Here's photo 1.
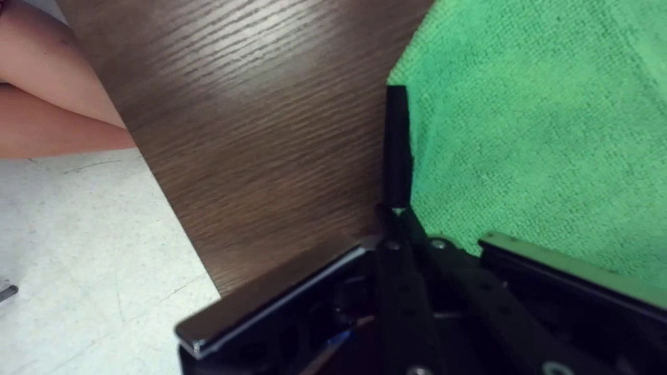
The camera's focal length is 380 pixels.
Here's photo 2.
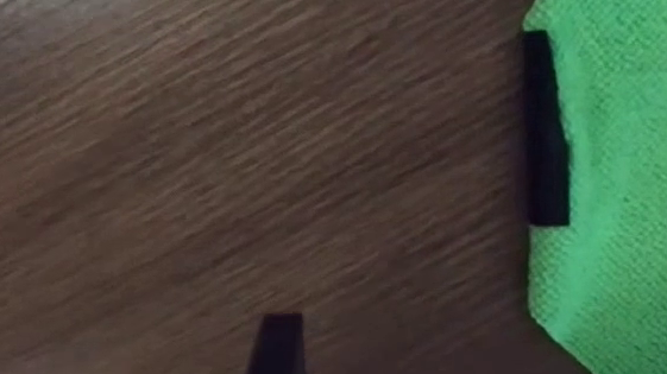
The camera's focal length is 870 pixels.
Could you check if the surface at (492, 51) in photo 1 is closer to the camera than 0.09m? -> no
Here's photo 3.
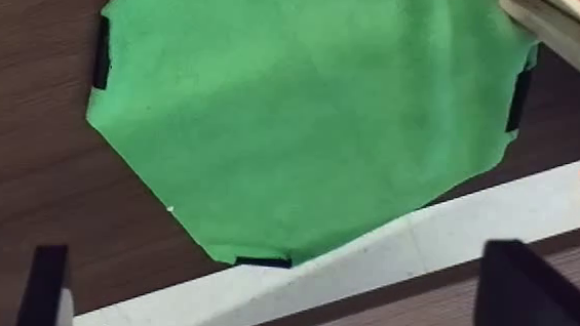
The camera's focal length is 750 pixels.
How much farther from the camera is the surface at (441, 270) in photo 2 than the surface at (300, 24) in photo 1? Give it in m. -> 0.062m
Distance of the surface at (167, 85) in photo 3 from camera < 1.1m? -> yes
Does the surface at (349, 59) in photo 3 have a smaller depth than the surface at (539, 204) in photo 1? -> no
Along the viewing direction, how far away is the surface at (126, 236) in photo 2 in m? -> 0.247m
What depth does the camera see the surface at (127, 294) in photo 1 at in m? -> 1.074m
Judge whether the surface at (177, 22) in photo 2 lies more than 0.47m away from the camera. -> no
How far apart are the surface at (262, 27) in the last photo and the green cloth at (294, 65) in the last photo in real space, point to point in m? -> 0.038m
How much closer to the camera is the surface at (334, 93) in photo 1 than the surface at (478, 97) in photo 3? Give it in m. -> 0.390m
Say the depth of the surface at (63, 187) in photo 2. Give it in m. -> 0.244m
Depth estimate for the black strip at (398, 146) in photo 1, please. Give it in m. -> 0.164m
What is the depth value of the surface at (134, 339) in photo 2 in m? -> 0.254m
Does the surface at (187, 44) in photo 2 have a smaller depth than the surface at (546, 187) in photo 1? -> no
